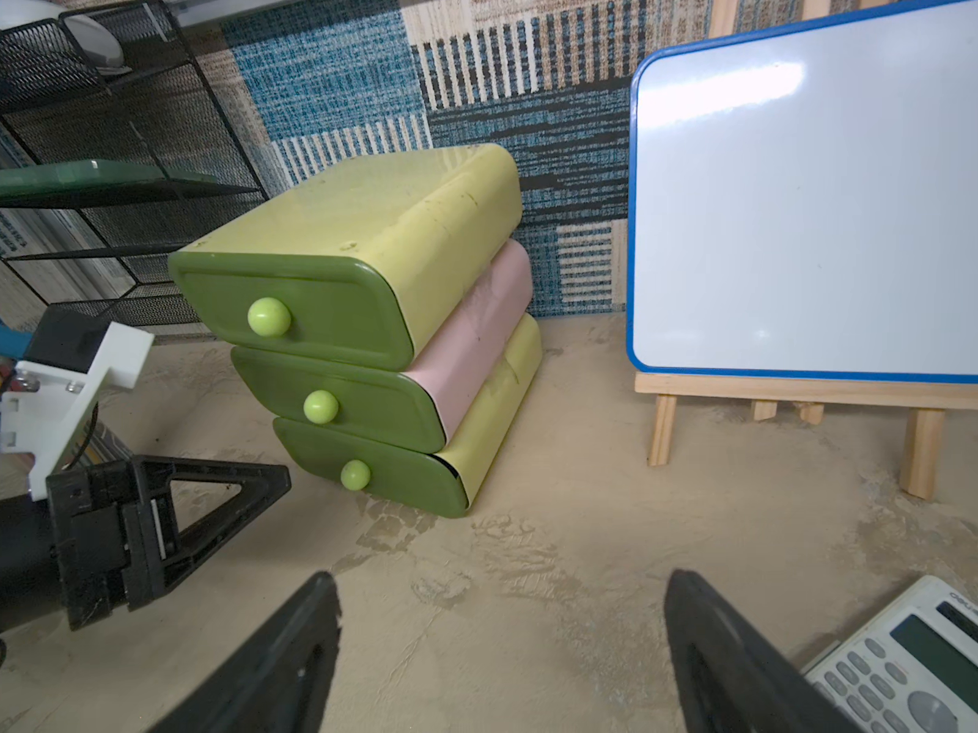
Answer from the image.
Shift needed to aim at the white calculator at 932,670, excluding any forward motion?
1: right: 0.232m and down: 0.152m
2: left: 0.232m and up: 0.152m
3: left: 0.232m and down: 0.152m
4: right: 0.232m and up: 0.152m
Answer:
1
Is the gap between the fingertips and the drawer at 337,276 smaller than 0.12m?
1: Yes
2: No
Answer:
2
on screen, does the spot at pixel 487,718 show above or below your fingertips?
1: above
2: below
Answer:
2
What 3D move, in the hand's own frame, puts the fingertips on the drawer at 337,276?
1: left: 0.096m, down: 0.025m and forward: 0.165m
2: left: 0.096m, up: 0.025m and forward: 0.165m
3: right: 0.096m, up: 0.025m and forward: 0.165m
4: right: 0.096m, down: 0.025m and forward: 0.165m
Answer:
2
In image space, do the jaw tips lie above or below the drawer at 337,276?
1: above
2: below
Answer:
2
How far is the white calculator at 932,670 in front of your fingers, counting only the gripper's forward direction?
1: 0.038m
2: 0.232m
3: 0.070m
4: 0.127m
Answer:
3
